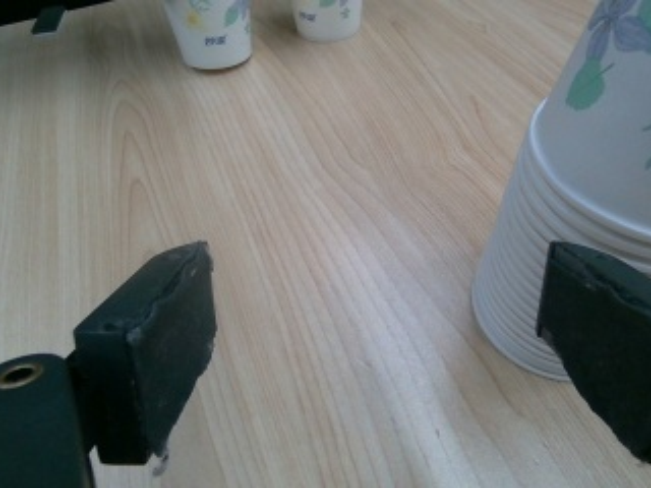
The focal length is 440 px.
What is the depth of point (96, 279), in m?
0.227
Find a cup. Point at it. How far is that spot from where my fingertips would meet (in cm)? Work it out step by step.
Where the fingertips would meet: pixel (375, 269), depth ≈ 11.2 cm
Cup: pixel (210, 23), depth ≈ 30.4 cm
Forward = object depth - fingertip depth = 30.4 - 11.2 = 19.2 cm
Right of the fingertips ≈ -9.9 cm
Down from the fingertips ≈ -15.9 cm
Straight-line distance = √(forward² + right² + down²) = √(19.2² + (-9.9)² + (-15.9)²) = 26.8 cm
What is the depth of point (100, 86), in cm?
33.4
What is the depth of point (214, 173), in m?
0.270
